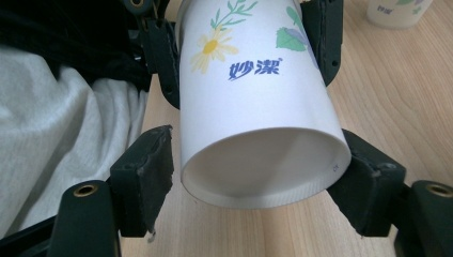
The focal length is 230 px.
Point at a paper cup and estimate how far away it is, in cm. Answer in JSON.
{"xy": [266, 154], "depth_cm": 6.9}
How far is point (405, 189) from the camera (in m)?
0.066
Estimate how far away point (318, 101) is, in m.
0.065
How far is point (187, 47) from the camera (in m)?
0.083
